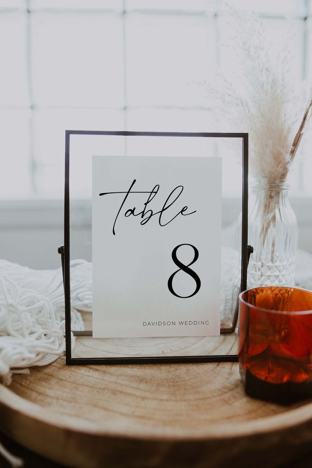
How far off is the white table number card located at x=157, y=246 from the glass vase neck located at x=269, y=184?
15.1 cm
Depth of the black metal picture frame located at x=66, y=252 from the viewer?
42.4 cm
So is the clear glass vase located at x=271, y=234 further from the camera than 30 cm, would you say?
yes
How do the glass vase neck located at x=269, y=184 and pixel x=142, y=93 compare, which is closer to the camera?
the glass vase neck located at x=269, y=184
